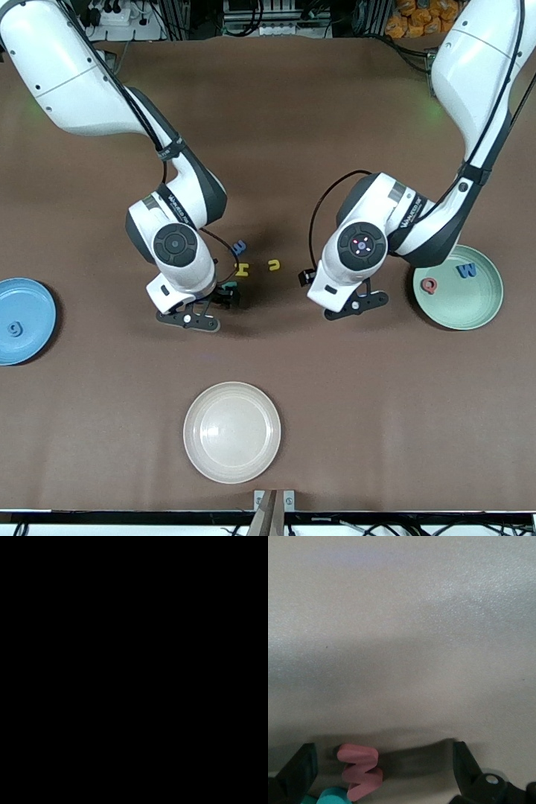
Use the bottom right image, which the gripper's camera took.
(1) Operator question: how far should I jog the arm left/right and up/down to center on the salmon-red letter seen at [360, 771]? In cm, please.
Solution: 1.4 centimeters left, 0.6 centimeters down.
